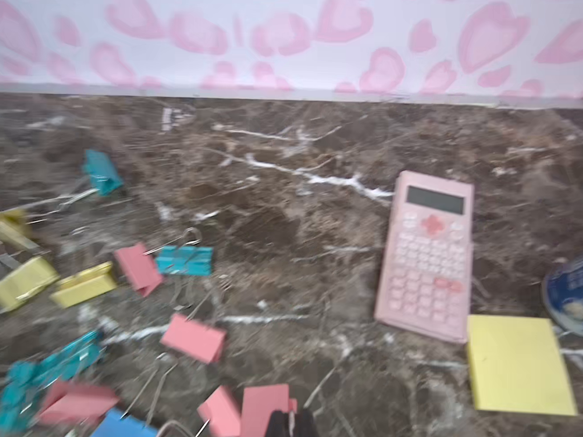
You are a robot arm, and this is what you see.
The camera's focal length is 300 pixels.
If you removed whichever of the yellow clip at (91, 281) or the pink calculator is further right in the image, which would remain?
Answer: the yellow clip
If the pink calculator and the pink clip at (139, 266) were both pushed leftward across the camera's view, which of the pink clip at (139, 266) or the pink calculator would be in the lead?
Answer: the pink clip
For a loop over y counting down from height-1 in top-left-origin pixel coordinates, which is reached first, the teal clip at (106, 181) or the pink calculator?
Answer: the pink calculator
